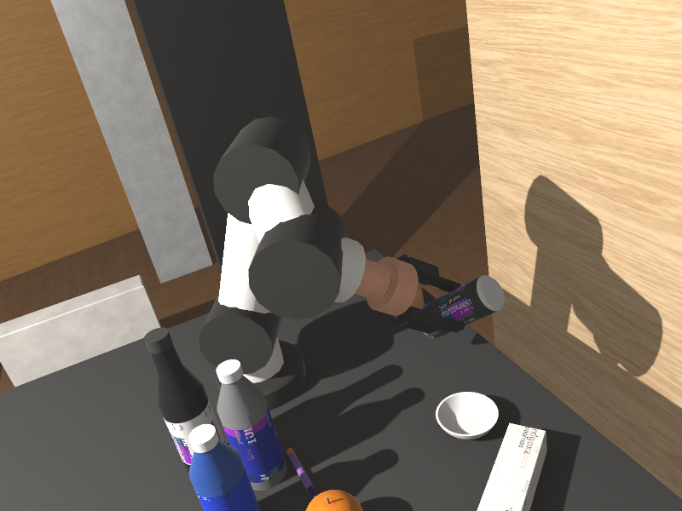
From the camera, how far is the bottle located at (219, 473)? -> 0.657 meters
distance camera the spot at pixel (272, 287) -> 0.705 meters
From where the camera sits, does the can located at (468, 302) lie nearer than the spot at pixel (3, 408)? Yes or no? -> yes
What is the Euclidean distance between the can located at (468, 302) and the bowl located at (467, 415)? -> 0.154 meters
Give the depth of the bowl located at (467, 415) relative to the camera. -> 0.825 meters
